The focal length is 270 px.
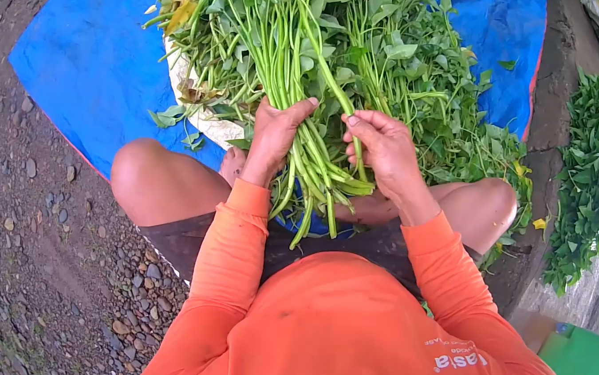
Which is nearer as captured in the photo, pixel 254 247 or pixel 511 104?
pixel 254 247

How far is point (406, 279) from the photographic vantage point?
46.5 cm

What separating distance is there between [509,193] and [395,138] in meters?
0.306

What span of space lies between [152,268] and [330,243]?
59.7 cm

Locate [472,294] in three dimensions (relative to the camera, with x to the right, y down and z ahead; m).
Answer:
(0.245, 0.160, 0.317)

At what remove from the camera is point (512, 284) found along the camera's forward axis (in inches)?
25.72

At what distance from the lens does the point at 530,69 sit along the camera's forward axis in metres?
0.840

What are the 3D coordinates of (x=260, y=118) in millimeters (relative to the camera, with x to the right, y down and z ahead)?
(-63, -109, 423)

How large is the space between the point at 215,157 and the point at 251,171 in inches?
17.08

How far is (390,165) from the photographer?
348mm

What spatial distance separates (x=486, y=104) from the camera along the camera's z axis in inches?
32.71

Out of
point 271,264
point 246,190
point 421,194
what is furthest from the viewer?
point 271,264

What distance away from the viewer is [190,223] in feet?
1.237

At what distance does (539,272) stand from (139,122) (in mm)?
1385

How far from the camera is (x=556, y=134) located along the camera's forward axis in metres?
0.669

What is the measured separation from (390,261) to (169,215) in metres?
0.391

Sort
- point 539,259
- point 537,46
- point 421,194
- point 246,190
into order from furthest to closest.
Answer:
point 537,46, point 539,259, point 246,190, point 421,194

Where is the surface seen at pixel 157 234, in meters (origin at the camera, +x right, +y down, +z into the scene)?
(-0.212, 0.070, 0.363)

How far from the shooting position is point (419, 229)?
35.8 cm

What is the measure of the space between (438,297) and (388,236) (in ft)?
0.679

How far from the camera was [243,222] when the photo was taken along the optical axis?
1.267 feet

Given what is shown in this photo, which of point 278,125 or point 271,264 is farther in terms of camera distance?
point 271,264

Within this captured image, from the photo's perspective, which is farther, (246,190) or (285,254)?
(285,254)
